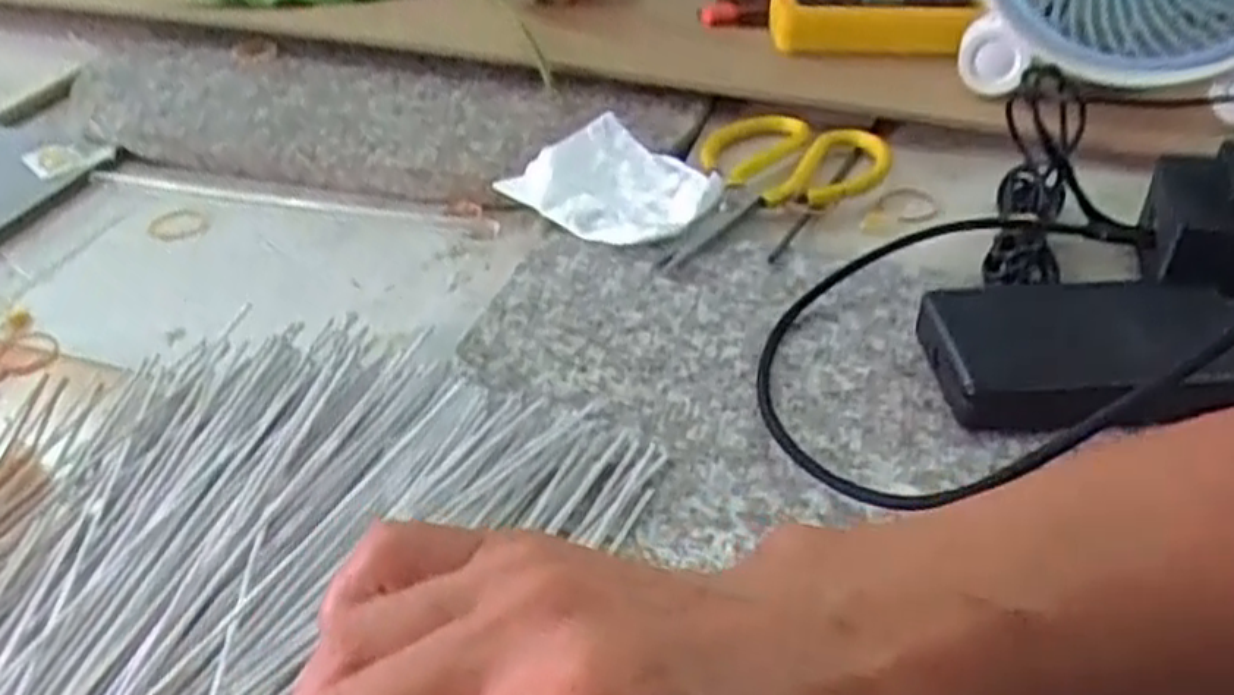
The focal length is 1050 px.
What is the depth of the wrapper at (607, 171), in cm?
58.3
